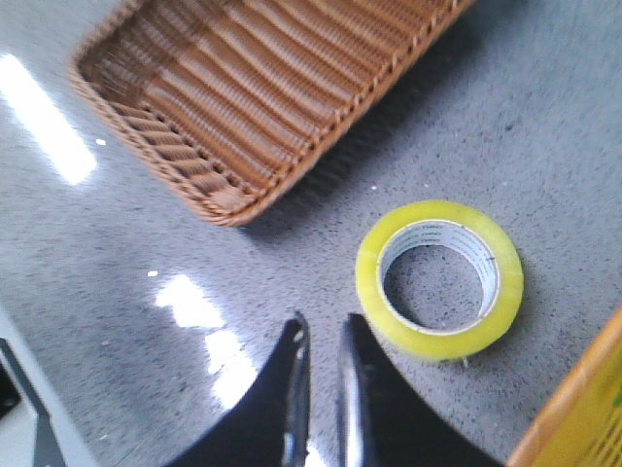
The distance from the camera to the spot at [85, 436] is 37.9 centimeters.
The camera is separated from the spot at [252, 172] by 42.5 centimeters.
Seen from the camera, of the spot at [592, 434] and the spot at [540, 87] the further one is the spot at [540, 87].
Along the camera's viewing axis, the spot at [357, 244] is 39.7 centimeters out.
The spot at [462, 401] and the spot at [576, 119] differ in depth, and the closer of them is the spot at [462, 401].
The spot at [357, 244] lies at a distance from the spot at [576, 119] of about 21.3 centimeters.
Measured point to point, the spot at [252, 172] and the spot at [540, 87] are 26.5 centimeters apart.
